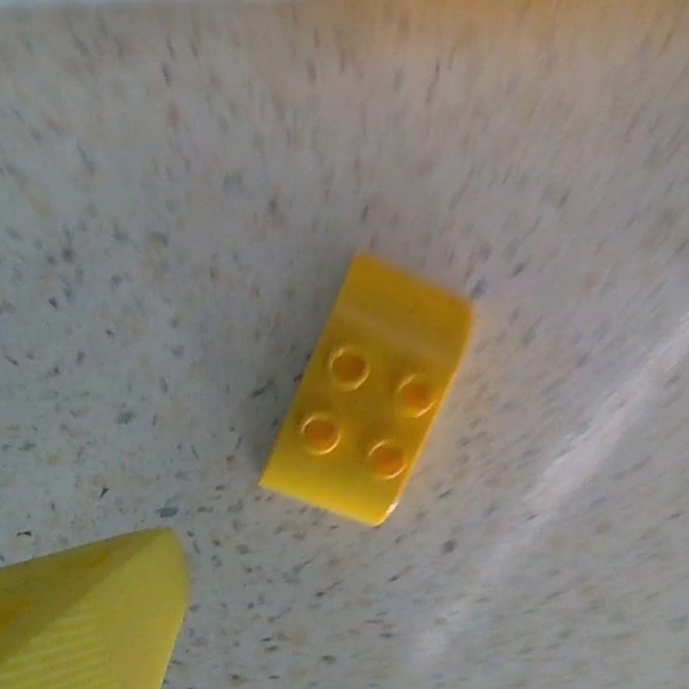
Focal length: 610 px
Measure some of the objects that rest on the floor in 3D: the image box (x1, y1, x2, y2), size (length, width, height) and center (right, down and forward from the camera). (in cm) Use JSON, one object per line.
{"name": "yellow toy brick", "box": [261, 255, 472, 525], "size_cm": [5.8, 3.1, 2.3], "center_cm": [0.6, 1.1, 14.6]}

